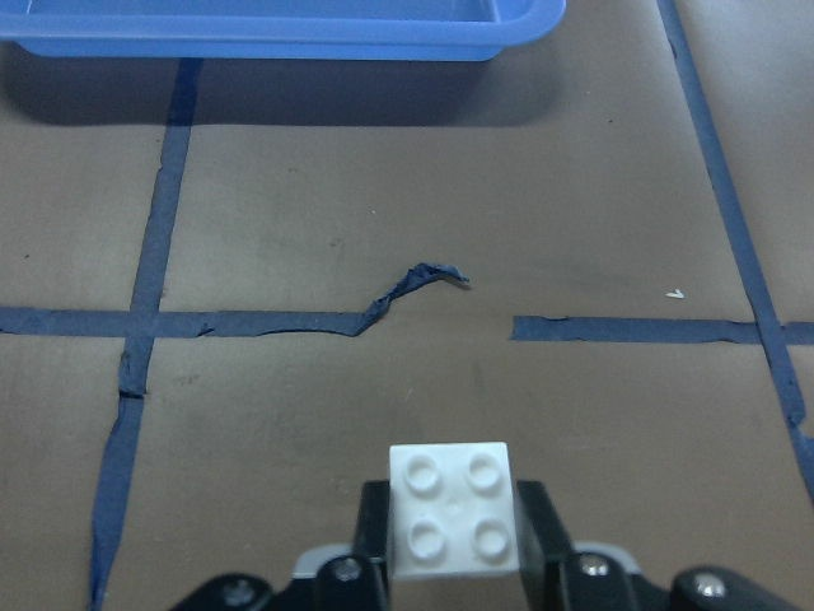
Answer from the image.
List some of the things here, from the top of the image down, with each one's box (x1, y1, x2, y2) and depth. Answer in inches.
1. blue masking tape: [658, 0, 814, 499], 9.3 in
2. blue masking tape: [90, 60, 201, 611], 7.4 in
3. blue masking tape: [0, 263, 468, 340], 8.2 in
4. blue masking tape: [511, 316, 759, 344], 8.9 in

